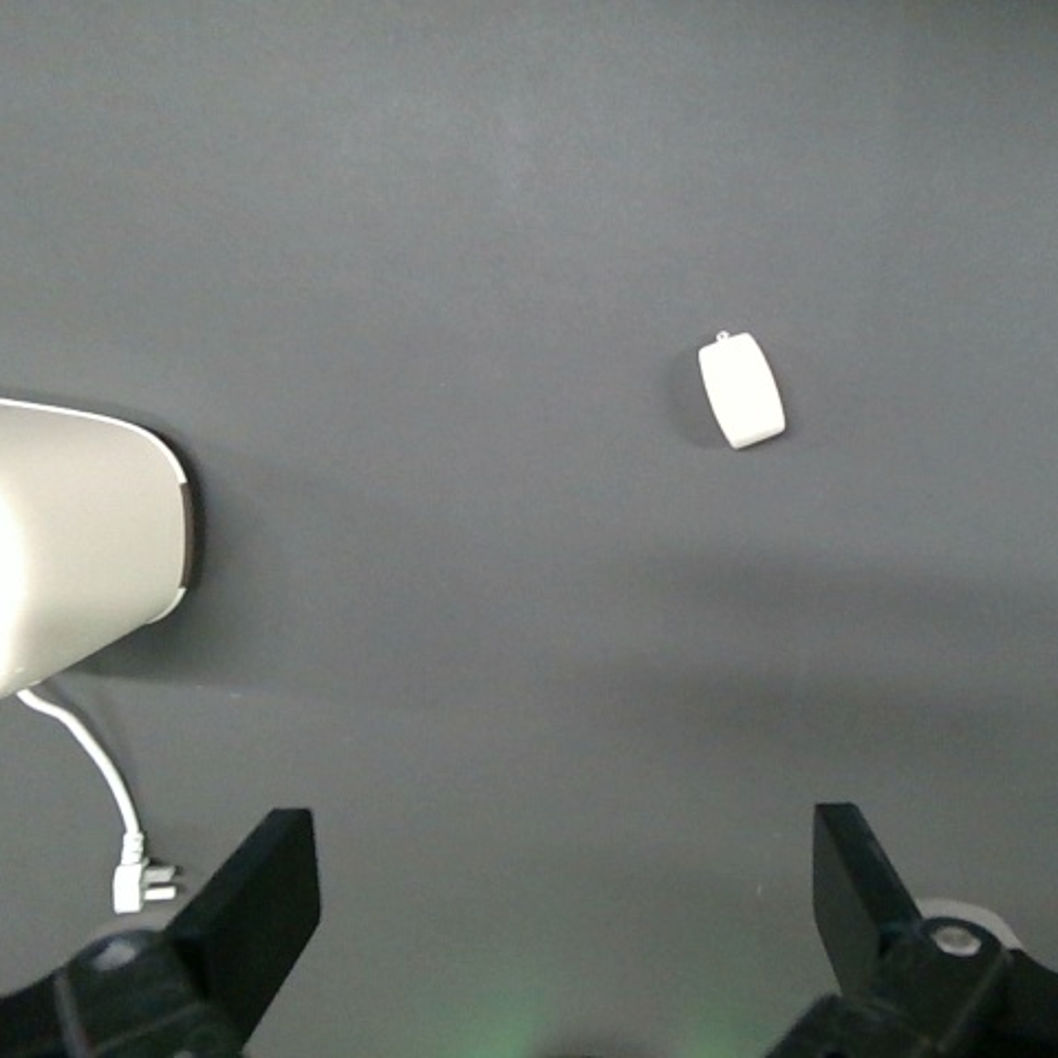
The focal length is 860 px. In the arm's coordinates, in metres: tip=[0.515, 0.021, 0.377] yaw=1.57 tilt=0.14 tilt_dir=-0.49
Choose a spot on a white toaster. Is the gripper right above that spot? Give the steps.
White toaster: pixel (31, 541)
Where the gripper would land: (646, 507)
Offset right in the picture ≈ -0.293 m
Offset up in the picture ≈ 0.012 m (measured parallel to the ground, though from here the point appears below the landing spot)
Picture right, in the arm's axes = (cos(yaw), sin(yaw)) = (cos(1.57), sin(1.57)) = (0.001, 1.000)
Picture up, in the arm's axes = (-sin(yaw), cos(yaw)) = (-1.000, 0.001)
Move = offset right · picture right + offset up · picture up = -0.293 · (0.001, 1.000) + 0.012 · (-1.000, 0.001) = (-0.012, -0.293) m
New position = tip + move = (0.515, 0.021) + (-0.012, -0.293) = (0.503, -0.272) m
Length of the move = √((-0.012)² + (-0.293)²) = 0.293 m
Lined up (within 0.02 m)? 0.293 ≥ 0.02, so no
